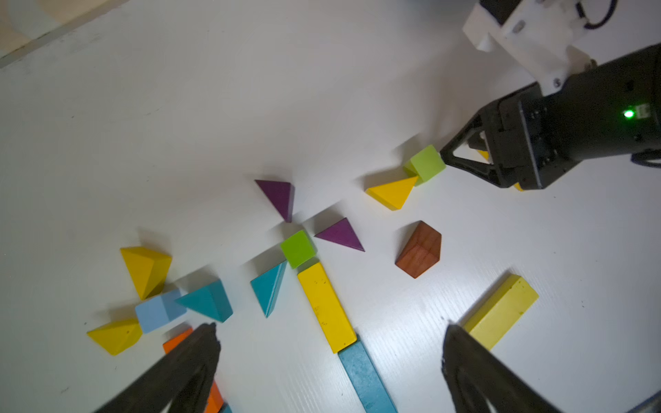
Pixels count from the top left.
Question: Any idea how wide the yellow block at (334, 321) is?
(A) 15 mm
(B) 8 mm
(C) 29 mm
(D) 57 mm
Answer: C

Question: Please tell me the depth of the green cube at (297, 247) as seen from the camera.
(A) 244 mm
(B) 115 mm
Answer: A

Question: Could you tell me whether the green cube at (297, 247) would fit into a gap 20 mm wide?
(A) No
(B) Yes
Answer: A

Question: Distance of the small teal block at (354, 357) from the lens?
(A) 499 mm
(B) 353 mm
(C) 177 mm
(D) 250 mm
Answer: D

